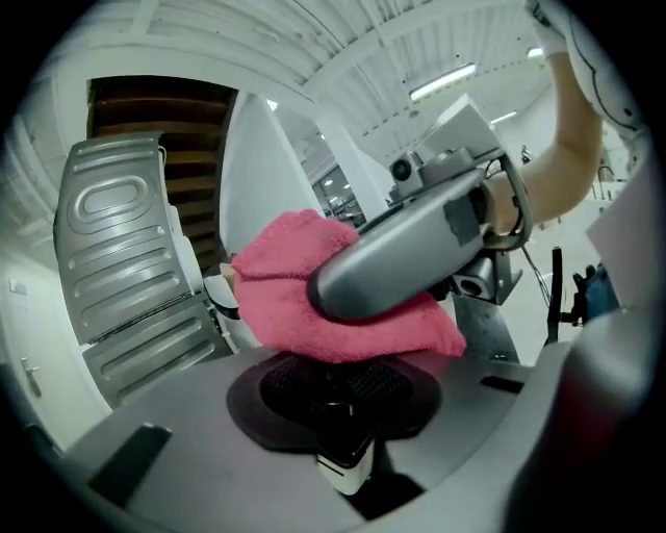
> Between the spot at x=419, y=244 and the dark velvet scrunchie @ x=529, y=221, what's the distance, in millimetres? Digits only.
Not in frame.
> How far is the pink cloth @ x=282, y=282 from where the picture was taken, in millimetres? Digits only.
79
